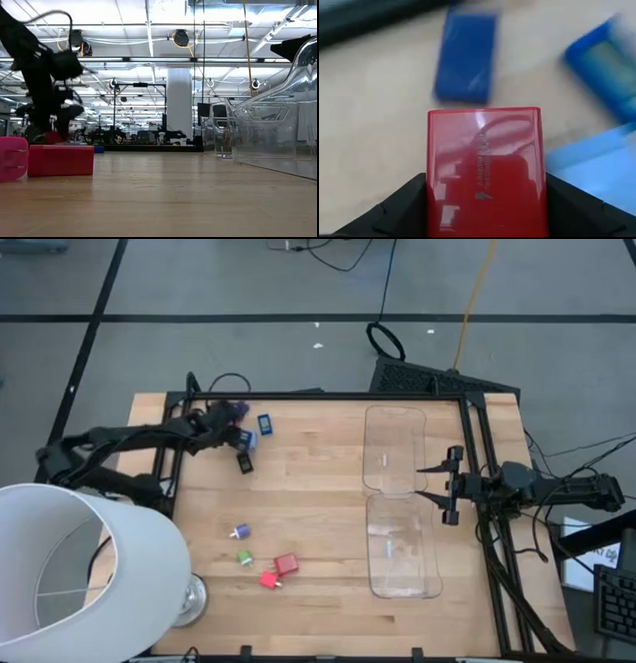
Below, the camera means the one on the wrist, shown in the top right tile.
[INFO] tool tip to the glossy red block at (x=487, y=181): 2 centimetres.
